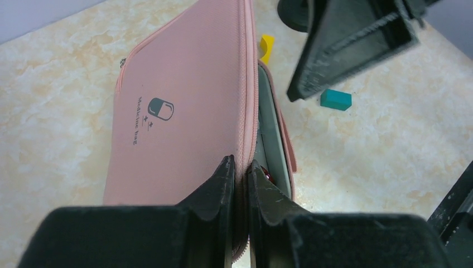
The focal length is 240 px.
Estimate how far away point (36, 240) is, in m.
0.031
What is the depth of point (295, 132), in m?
0.436
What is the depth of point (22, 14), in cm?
40.6
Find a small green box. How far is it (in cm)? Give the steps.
Pixel: (336, 100)
Edges: (320, 96), (351, 103)
Size in the image = √((351 - 320)² + (103 - 96)²) = 32 px
Actual size ≈ 5.7 cm
Depth = focal length · actual size / size in the image = 240 · 5.7 / 32 = 42.8 cm
